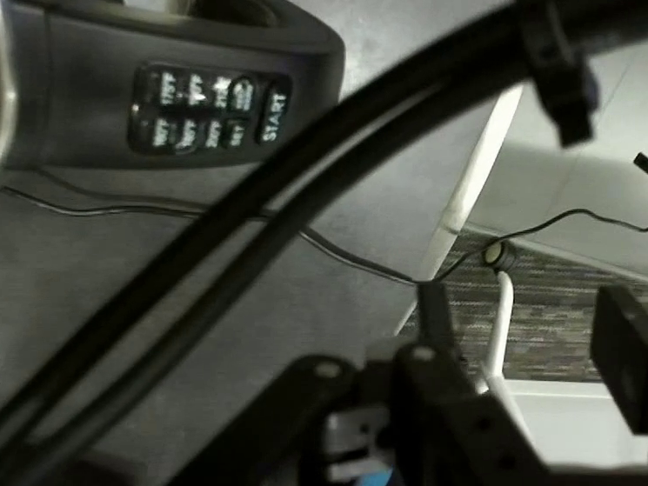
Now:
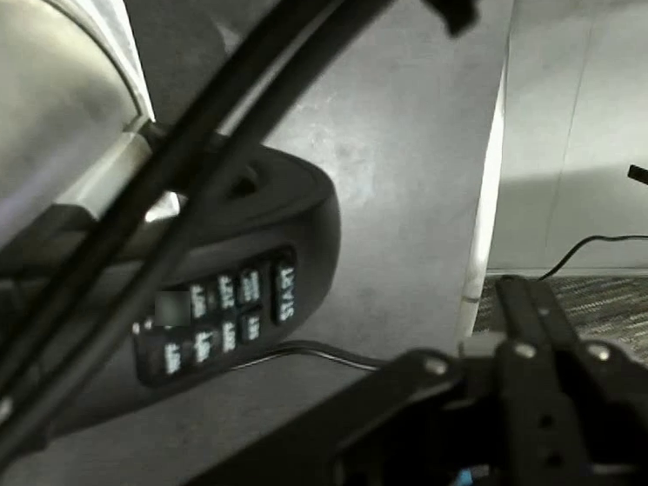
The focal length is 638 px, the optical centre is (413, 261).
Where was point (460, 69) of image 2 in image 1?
[502, 0]
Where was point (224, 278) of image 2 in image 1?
[223, 80]
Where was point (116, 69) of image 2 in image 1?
out of view
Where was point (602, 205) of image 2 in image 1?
[609, 199]
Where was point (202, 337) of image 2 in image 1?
[190, 125]
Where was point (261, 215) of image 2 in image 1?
[271, 43]
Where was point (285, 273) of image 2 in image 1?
[277, 98]
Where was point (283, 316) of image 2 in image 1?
[266, 137]
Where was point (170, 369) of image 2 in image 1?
[157, 141]
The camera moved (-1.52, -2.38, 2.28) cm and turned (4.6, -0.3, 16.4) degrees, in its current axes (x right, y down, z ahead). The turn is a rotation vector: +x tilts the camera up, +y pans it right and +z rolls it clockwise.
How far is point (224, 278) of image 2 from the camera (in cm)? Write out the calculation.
In image 1: (223, 80)
Lens distortion: small
Corrected for the turn = (223, 80) rotated by (-4.6, 0.3, -16.4) degrees = (194, 193)
Disparity in y = 193 − 278 = -85 px
Pixels from centre = 193 − 261 = -68 px
Depth = (focal length × move down − pixels from centre × move ahead) / disparity = (638 × (-2.38) − (-68) × 2.28) / (-85) = (-1518.44 − (-155.04)) / (-85) = -1363.4 / (-85) = 16.0 cm
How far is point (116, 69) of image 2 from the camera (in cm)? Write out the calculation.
In image 1: out of view, so can't triangulate
Depth ≈ 31.0 cm
